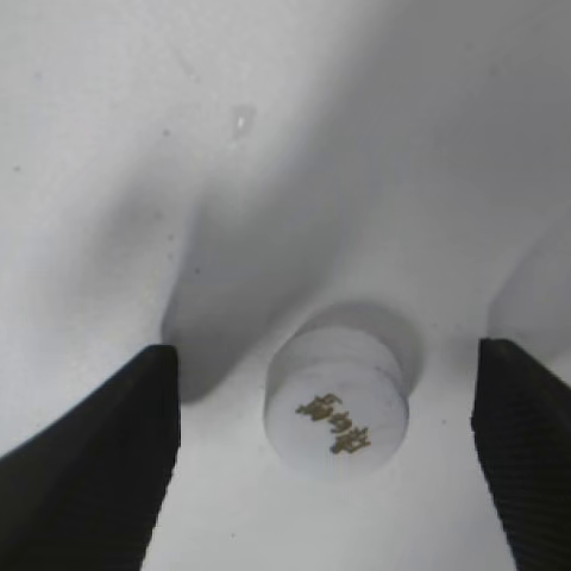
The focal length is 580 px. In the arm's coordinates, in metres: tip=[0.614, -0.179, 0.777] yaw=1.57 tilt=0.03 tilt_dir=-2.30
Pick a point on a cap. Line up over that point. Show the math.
Cap: at (338, 403)
Spot straight below the gripper: (330, 386)
Error right in the picture ≈ 0.002 m
Error up in the picture ≈ 0.006 m (as if seen from straight overhead; perspective puts the point's pixel below the landing spot)
Picture right, in the arm's axes = (cos(yaw), sin(yaw)) = (cos(1.57), sin(1.57)) = (0.001, 1.000)
Picture up, in the arm's axes = (-sin(yaw), cos(yaw)) = (-1.000, 0.001)
Move = error right × picture right + error up × picture up = 0.002 × (0.001, 1.000) + 0.006 × (-1.000, 0.001) = (-0.006, 0.002) m
New position = tip + move = (0.614, -0.179) + (-0.006, 0.002) = (0.608, -0.177) m
Length of the move = √((-0.006)² + 0.002²) = 0.006 m
Lined up before the move (within 0.02 m)? 0.006 < 0.02, so yes
